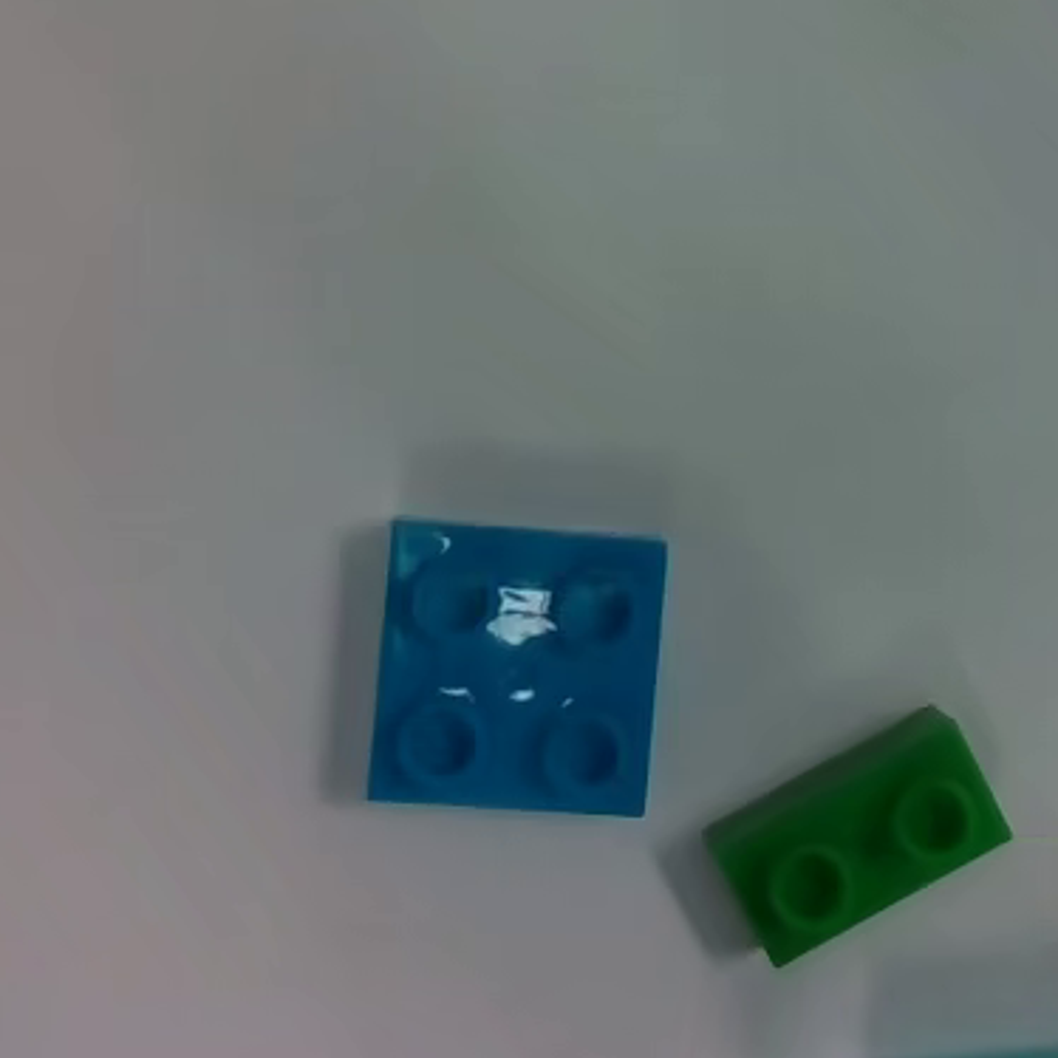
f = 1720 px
Operator: For a two-finger grasp, how wide is the blue block @ 519,666? Answer in a sentence.
Robot: The blue block @ 519,666 is approximately 3.1 centimeters in width.
Operator: What is the distance between the camera and the blue block @ 519,666? Answer in a sentence.
Robot: In camera coordinates, the blue block @ 519,666 has a depth of 19.2 centimeters.
